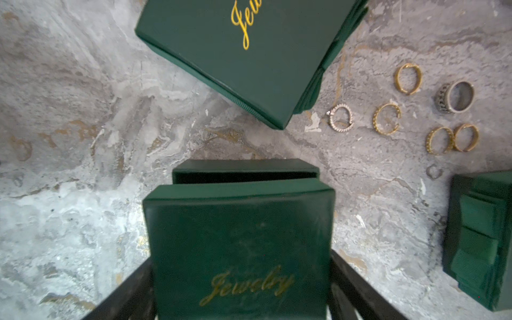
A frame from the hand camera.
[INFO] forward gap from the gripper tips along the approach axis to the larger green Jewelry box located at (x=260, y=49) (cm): 3.8
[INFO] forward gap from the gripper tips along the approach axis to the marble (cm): 5.6
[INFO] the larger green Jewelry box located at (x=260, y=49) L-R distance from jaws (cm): 0.6 to the right
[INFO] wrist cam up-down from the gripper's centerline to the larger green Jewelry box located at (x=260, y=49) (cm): 9.3 up
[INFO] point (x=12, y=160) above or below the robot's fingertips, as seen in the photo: above
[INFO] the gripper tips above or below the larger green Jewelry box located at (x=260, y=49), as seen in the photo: below
